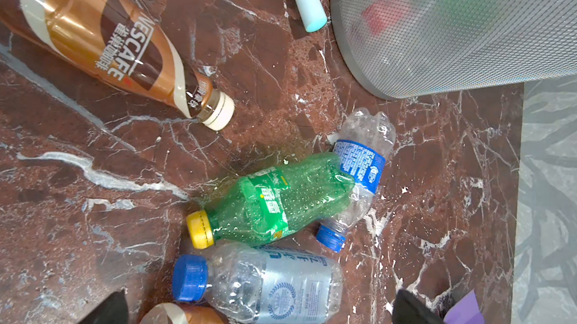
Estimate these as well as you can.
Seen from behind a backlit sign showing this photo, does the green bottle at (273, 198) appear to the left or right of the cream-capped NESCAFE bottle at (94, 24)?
left
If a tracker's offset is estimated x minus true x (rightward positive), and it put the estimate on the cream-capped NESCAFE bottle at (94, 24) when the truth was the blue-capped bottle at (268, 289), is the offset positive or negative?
negative
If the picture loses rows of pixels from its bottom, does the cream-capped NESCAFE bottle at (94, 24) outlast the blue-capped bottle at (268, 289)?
yes
